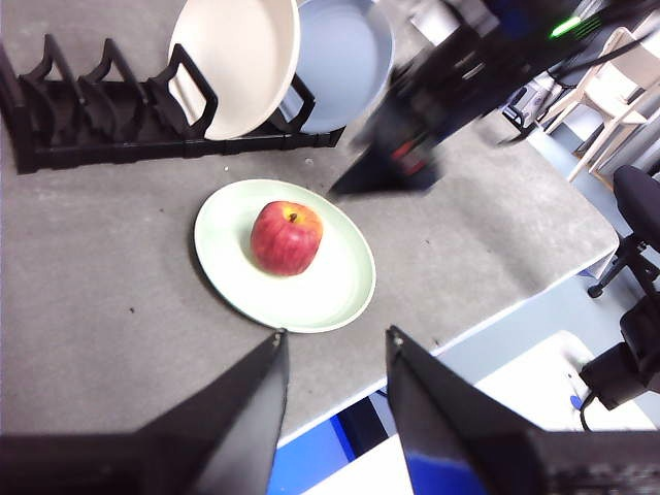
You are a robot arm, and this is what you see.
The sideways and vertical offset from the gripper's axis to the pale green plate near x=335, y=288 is 0.2 cm left and 14.6 cm down.
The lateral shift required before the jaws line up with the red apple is 4.9 cm left.
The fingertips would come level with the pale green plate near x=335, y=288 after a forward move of 34.5 cm.
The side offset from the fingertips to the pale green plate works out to 0.2 cm left.
